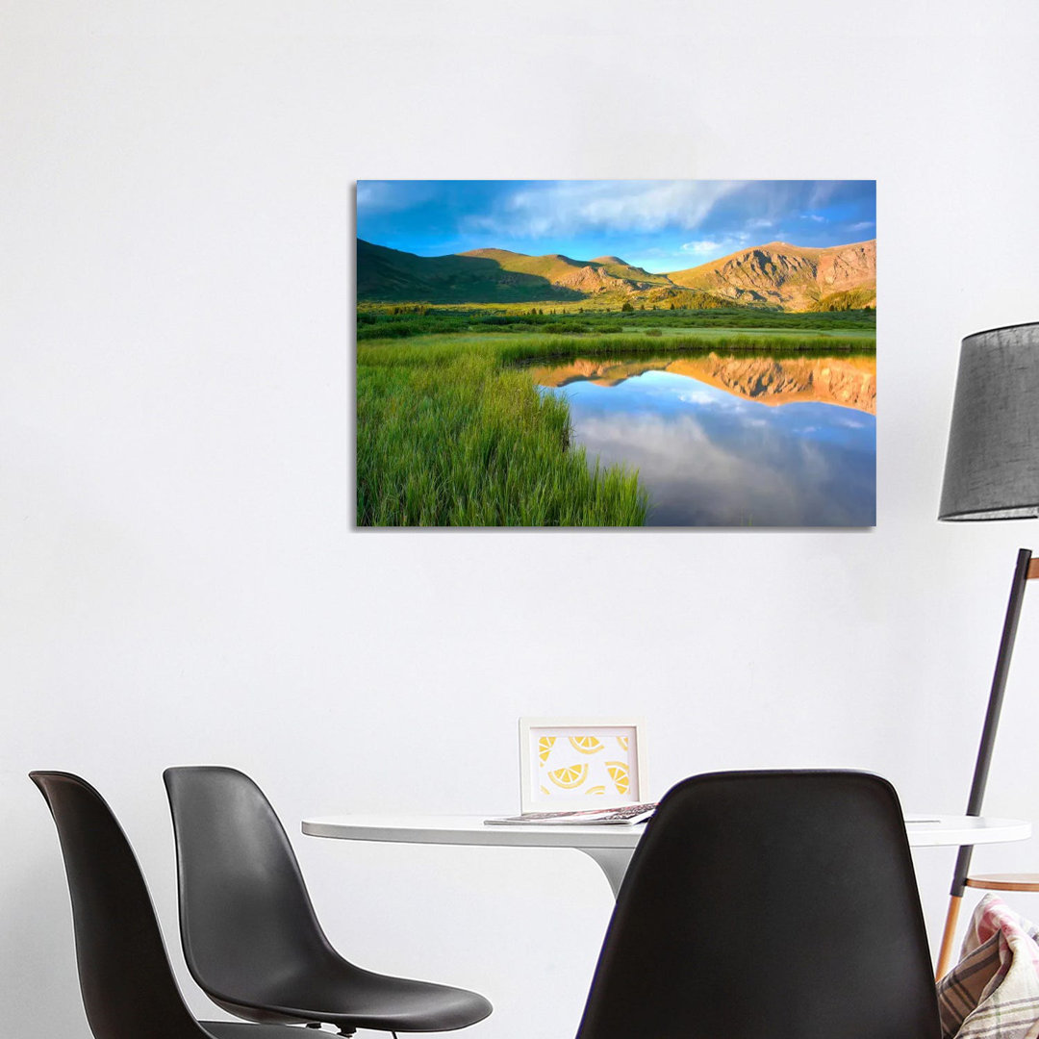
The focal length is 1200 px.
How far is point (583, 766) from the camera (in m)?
2.03
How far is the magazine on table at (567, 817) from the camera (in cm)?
176.8
